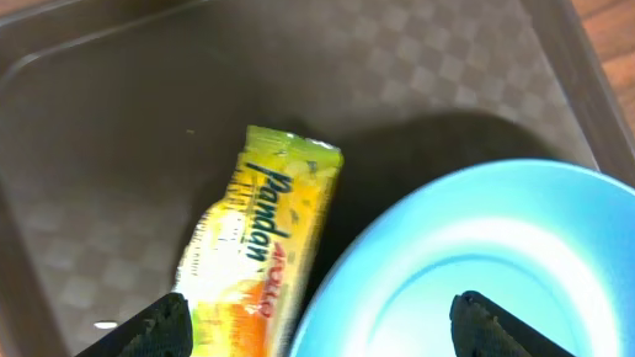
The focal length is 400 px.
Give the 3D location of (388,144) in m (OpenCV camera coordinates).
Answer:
(0.035, -0.017, 0.200)

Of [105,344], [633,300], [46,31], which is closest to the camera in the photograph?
[105,344]

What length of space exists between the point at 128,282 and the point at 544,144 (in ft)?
0.72

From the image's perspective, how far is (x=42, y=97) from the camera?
0.18 meters

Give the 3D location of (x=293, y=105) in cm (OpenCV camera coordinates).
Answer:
(-1.2, -3.6, 19.4)

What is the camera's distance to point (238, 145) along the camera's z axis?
18.8 centimetres

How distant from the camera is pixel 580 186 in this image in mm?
173

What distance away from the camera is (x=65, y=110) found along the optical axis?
0.582ft

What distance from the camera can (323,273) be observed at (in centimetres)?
19.1

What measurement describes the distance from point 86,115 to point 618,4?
297 mm

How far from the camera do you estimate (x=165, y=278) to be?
0.18 m

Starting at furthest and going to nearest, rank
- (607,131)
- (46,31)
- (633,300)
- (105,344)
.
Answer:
(607,131) > (633,300) > (46,31) > (105,344)

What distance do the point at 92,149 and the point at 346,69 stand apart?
12.5cm

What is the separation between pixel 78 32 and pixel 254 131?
0.307 feet

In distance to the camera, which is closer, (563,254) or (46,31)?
(46,31)

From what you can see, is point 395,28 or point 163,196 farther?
point 395,28

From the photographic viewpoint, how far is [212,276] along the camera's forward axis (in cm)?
16.7

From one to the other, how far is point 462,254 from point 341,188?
6.8cm

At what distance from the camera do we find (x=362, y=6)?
0.671 feet

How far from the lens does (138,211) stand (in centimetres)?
17.9

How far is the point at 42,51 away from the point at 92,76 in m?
0.03

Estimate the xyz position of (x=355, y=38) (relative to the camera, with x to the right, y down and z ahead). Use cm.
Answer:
(1.9, -7.1, 20.2)

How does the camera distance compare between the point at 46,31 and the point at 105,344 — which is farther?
the point at 46,31
